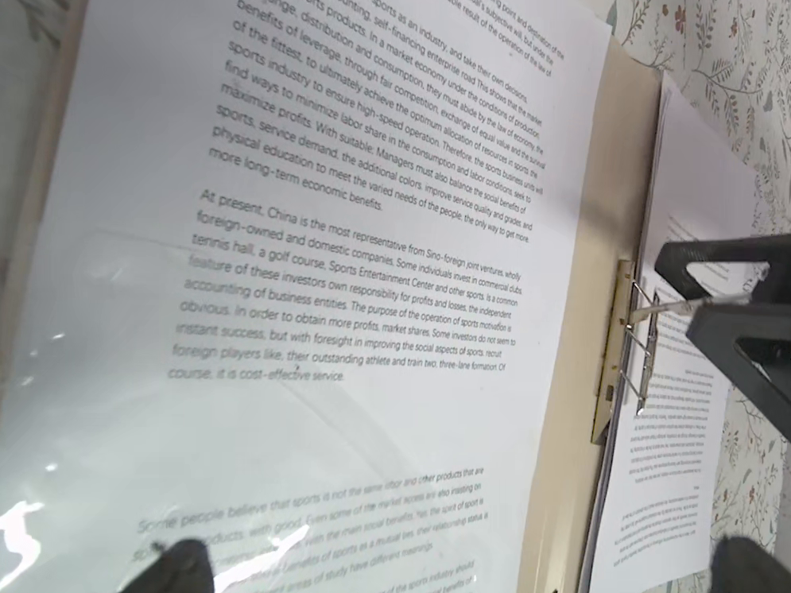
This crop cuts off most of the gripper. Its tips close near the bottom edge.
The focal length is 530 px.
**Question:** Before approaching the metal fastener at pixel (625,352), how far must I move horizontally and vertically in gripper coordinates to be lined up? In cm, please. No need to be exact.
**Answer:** To center the metal fastener at pixel (625,352) on the tool axis, the gripper moves 9 cm right and 10 cm down.

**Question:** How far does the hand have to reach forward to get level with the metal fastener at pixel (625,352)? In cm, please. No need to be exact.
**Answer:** 20 cm ahead.

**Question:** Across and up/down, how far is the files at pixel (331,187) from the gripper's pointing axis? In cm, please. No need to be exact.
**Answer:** Aligning the claw with the files at pixel (331,187) in gripper coordinates takes 4 cm left and 3 cm up.

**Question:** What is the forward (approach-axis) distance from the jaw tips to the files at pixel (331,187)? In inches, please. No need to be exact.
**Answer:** 4 in from the fingertips.

